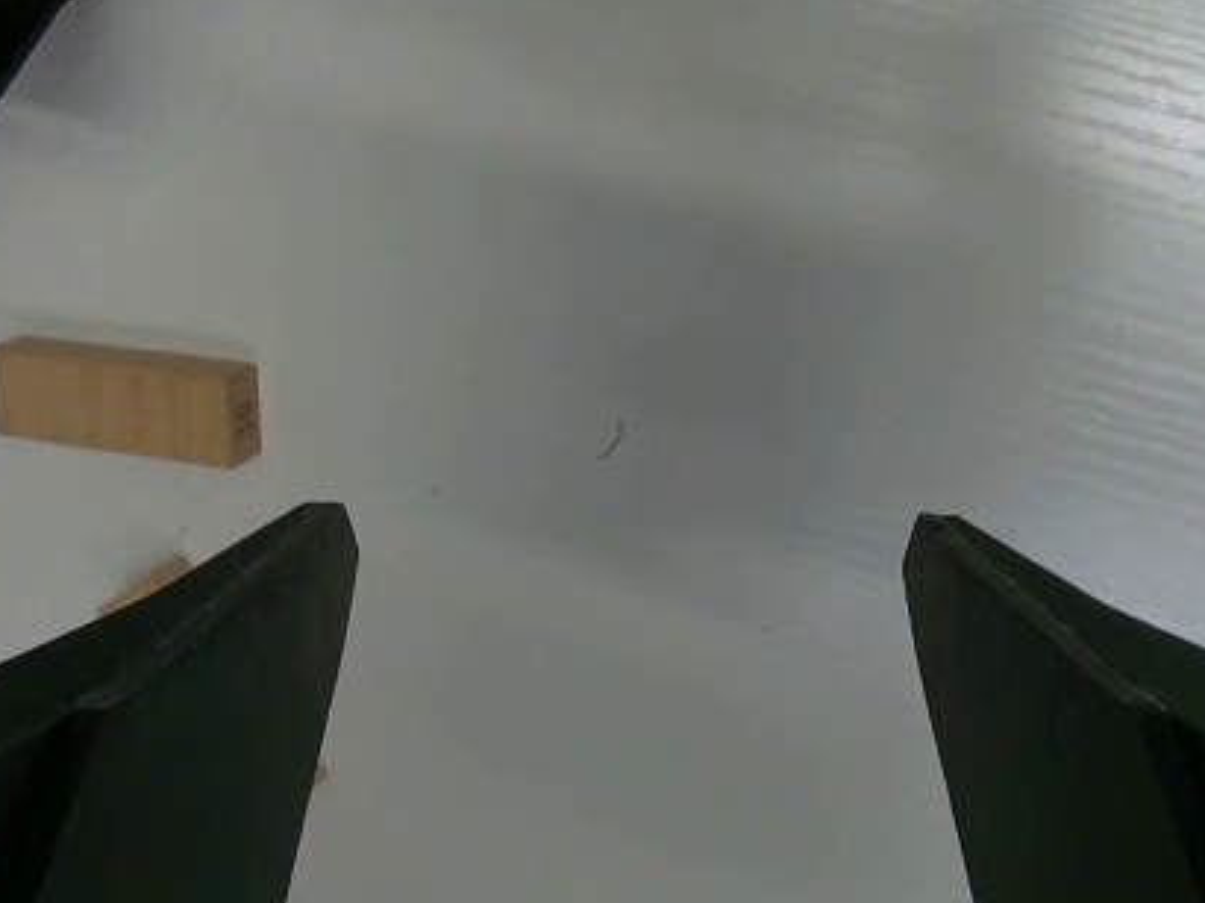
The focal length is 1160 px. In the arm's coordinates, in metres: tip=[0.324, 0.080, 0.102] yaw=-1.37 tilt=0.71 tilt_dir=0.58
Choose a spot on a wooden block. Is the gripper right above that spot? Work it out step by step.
Wooden block: at (69, 392)
Where the gripper would land: (780, 369)
Offset right in the image ≈ -0.185 m
Offset up in the image ≈ -0.014 m
Image right, in the arm's axes = (cos(yaw), sin(yaw)) = (cos(-1.37), sin(-1.37)) = (0.199, -0.980)
Image up, in the arm's axes = (-sin(yaw), cos(yaw)) = (0.980, 0.199)
Move = offset right × image right + offset up × image up = -0.185 × (0.199, -0.980) + (-0.014) × (0.980, 0.199) = (-0.051, 0.179) m
Target = tip + move = (0.324, 0.080) + (-0.051, 0.179) = (0.273, 0.259) m
Length of the move = √((-0.051)² + 0.179²) = 0.186 m
Lined up (within 0.02 m)? 0.186 ≥ 0.02, so no
